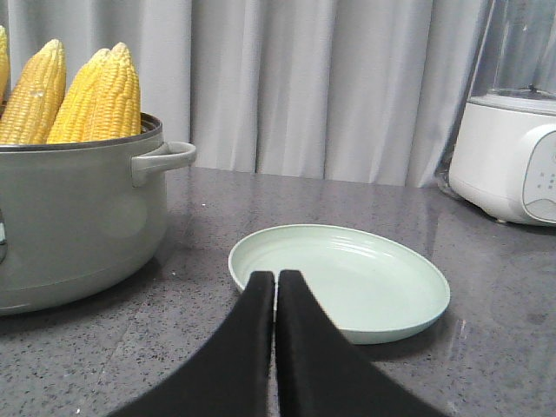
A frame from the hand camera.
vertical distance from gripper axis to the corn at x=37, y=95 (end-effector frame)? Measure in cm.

0.9 cm up

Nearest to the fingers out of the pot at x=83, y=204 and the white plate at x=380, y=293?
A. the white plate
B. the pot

B

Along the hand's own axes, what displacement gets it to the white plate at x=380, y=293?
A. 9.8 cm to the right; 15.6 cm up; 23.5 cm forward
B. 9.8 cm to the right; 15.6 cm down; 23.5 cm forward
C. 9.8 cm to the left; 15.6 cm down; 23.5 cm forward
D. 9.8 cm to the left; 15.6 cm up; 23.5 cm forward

B

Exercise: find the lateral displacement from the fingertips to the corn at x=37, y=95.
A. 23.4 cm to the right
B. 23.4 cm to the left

B

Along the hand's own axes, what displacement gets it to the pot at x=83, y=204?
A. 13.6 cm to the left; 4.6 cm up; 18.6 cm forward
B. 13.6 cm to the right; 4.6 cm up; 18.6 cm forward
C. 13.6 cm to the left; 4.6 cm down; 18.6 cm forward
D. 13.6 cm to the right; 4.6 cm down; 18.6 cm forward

C

